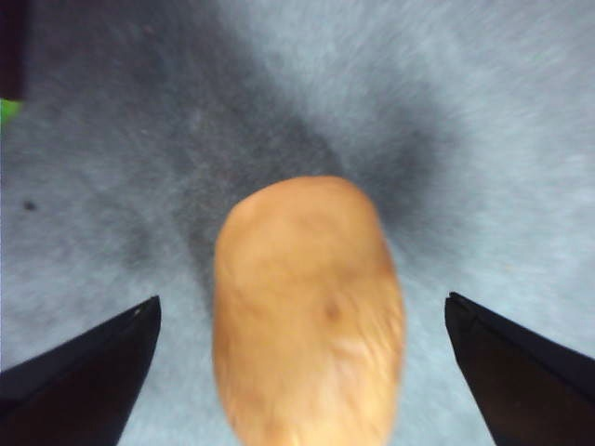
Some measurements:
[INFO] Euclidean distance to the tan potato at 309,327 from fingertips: 0.025 m
